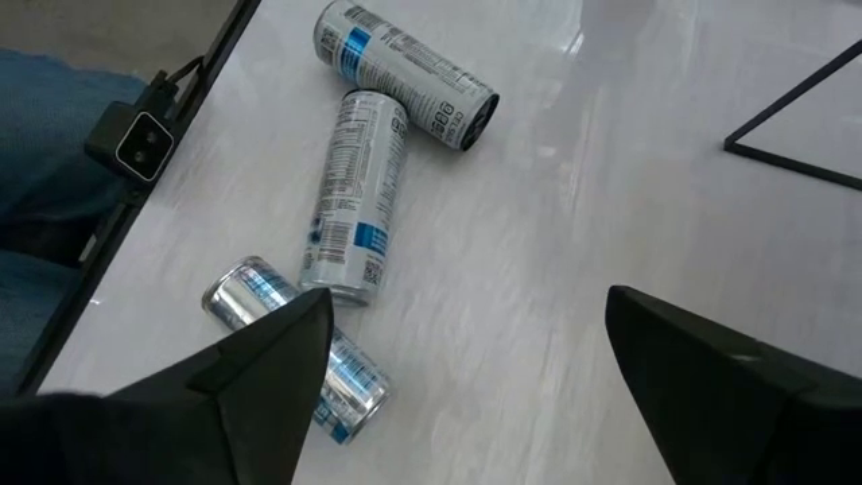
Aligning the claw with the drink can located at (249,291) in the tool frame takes 0.130 m to the left and 0.079 m down.
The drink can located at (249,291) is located 0.226 m from the end effector's fingertips.
